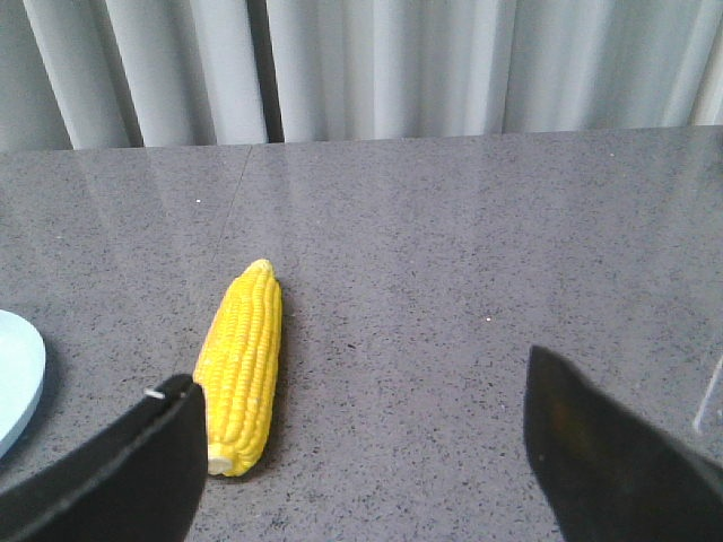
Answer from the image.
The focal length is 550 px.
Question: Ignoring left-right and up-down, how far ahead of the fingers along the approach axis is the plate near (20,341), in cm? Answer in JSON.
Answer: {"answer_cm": 25.1}

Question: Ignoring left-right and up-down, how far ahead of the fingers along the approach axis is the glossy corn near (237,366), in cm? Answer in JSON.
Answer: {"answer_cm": 18.8}

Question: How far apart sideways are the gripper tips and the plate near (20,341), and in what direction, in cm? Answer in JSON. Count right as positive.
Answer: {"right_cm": -24.3}

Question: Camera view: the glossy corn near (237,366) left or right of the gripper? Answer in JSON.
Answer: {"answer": "left"}

